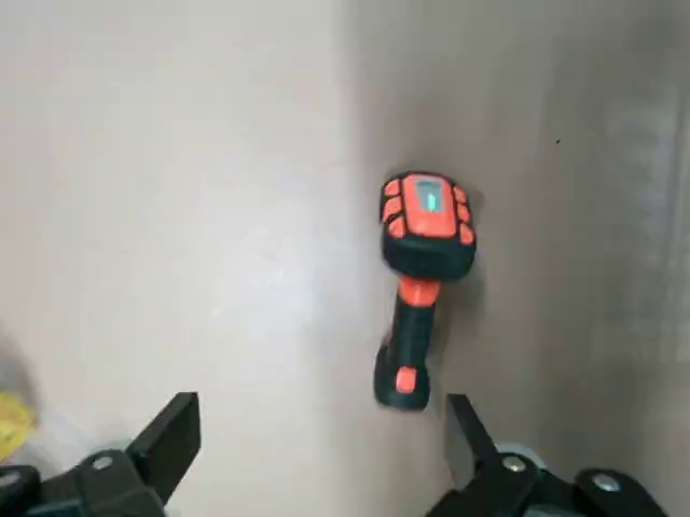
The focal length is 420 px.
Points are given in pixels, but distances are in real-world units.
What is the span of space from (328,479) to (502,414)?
207 mm

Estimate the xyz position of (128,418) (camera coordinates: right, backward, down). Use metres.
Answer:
(-0.240, -0.457, 0.170)

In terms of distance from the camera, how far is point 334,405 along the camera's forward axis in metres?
0.440

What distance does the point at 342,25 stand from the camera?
331mm

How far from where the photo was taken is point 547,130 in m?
0.349

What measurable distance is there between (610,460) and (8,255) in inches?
25.76

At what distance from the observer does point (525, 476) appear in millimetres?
105

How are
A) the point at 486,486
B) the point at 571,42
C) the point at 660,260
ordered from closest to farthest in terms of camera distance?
the point at 486,486 → the point at 571,42 → the point at 660,260

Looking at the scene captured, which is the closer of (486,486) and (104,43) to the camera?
(486,486)

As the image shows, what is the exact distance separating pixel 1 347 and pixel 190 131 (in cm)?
31.4

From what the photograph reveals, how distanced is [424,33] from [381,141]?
8.9 cm

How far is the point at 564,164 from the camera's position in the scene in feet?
1.169

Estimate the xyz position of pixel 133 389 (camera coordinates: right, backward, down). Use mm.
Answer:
(-229, -445, 134)

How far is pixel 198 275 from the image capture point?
40.2 cm

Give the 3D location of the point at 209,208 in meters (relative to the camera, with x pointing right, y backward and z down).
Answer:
(-0.125, -0.381, -0.051)

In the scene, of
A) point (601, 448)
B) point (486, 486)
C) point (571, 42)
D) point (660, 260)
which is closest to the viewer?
point (486, 486)

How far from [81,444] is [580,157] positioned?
0.593 m

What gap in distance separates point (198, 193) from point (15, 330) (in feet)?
0.831

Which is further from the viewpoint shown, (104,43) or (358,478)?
(358,478)

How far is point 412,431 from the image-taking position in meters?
0.446

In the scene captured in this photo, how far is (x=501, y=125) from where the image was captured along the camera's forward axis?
349mm

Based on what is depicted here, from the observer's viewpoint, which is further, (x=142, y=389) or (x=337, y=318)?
(x=142, y=389)

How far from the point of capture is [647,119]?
1.124 ft
